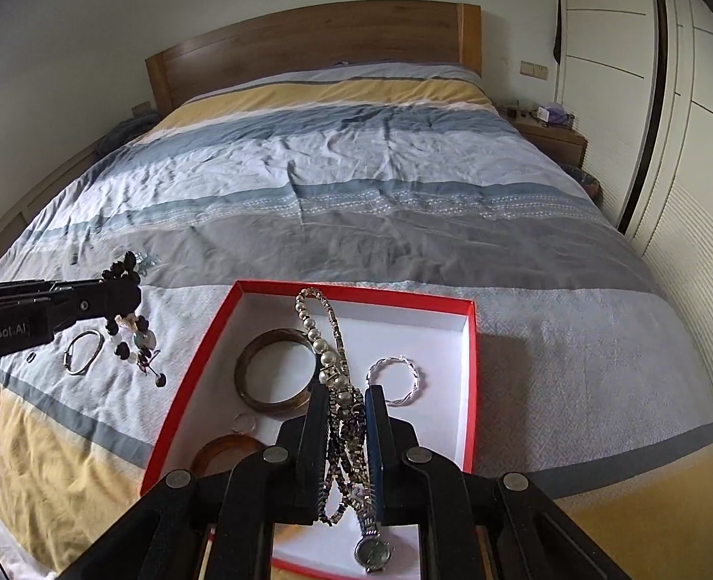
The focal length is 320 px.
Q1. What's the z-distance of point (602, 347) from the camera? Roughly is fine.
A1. 23 centimetres, roughly.

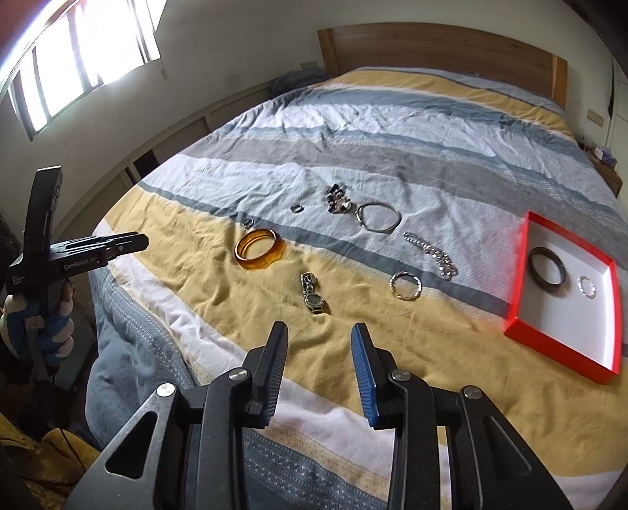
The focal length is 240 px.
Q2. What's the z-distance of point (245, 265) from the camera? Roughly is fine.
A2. 34 centimetres, roughly.

